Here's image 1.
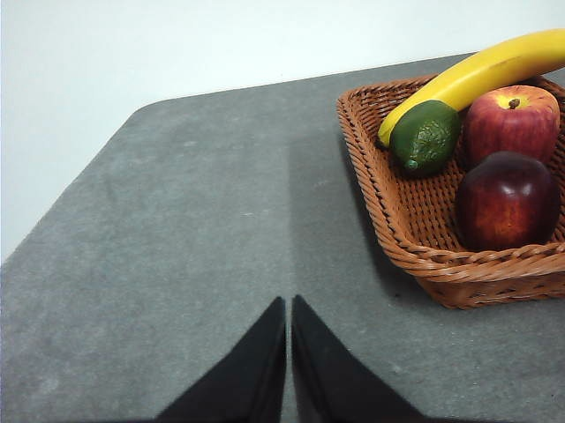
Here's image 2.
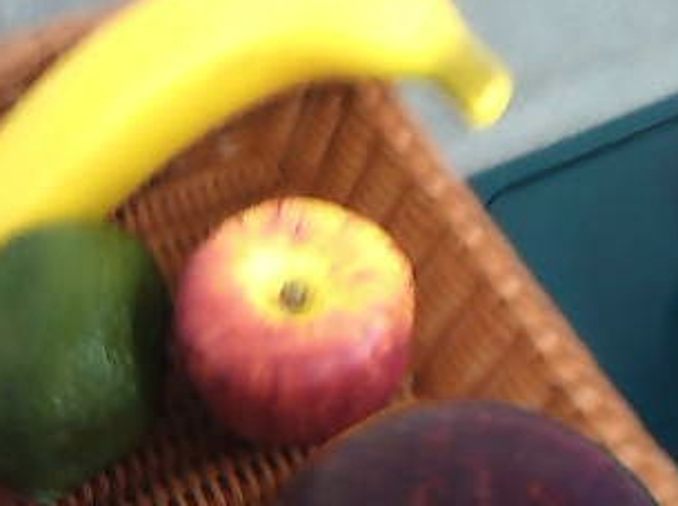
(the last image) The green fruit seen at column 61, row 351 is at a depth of 0.286m.
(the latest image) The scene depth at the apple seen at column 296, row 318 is 0.277m.
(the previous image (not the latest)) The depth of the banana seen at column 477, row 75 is 0.380m.
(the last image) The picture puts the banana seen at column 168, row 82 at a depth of 0.321m.
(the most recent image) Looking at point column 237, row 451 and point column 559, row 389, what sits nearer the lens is point column 559, row 389.
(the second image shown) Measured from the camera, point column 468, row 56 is 0.297m away.
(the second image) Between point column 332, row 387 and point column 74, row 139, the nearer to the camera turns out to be point column 332, row 387.
